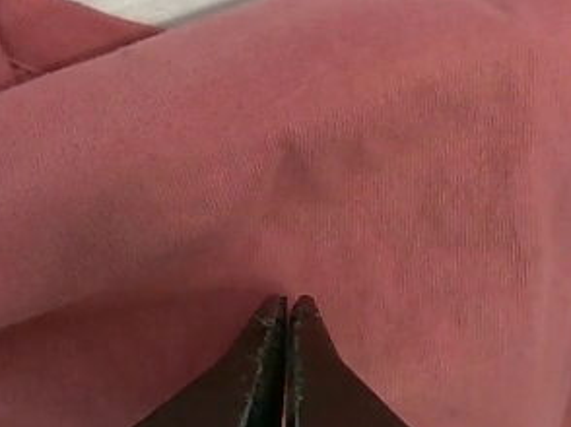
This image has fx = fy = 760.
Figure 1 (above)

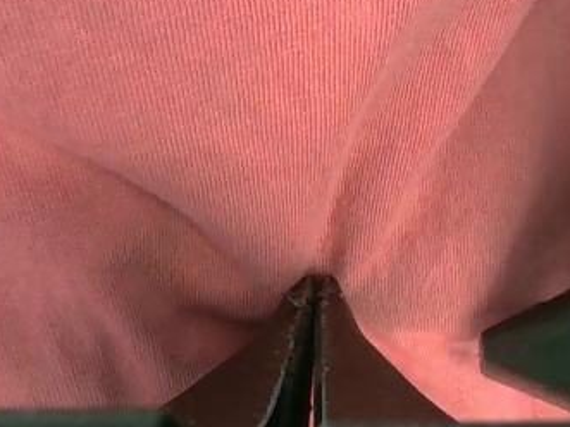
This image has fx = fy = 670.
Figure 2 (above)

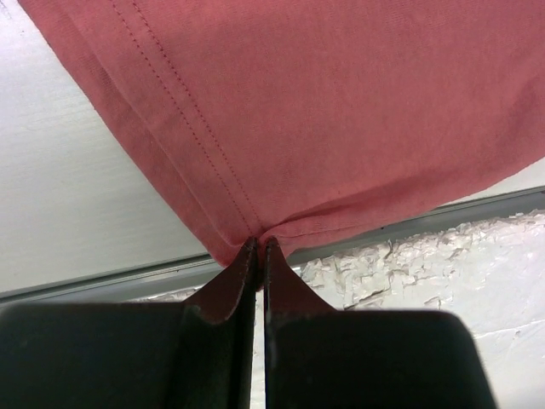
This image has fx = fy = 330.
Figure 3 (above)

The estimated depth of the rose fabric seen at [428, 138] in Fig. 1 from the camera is 14.2 centimeters.
